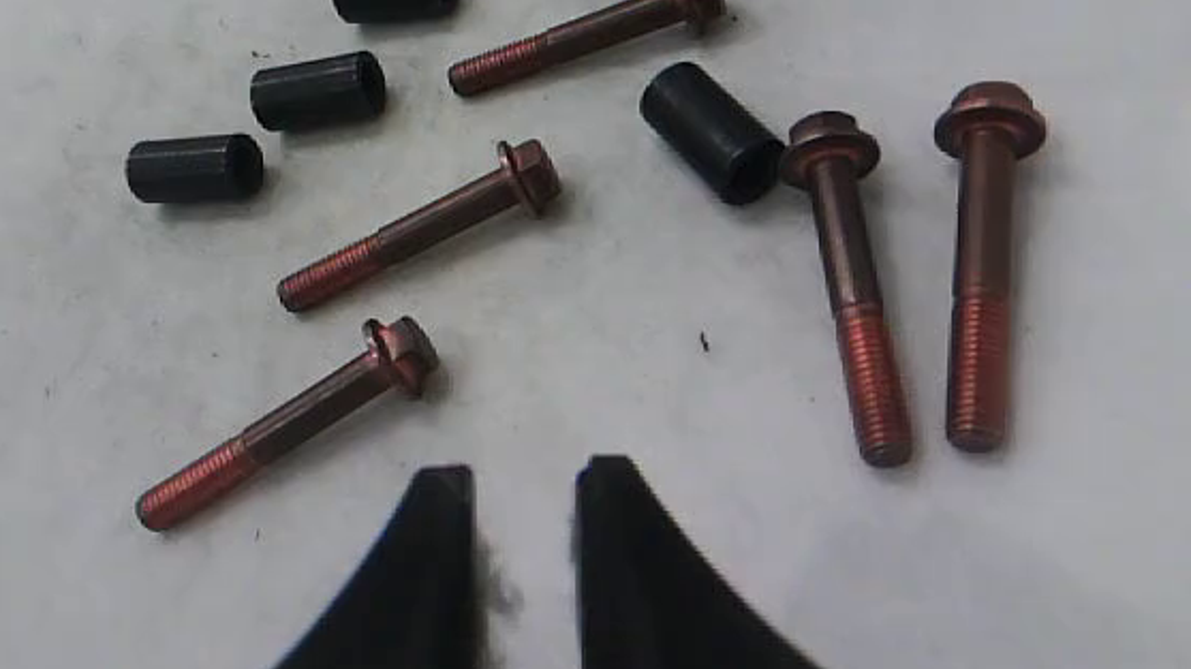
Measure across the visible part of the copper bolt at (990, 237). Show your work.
Real size: about 7.4 cm
Opposite edges: (990, 82), (990, 449)
Size in the image = 449 - 82 = 367 px
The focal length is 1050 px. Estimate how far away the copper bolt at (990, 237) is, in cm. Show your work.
Depth = focal length * real size / size in the image = 1050 * 7.4 / 367 = 21.2 cm
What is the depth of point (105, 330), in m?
0.283
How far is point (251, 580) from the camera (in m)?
0.231
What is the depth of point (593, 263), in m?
0.248
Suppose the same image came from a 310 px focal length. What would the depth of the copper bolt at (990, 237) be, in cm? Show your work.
Depth = focal length * real size / size in the image = 310 * 7.4 / 367 = 6.3 cm
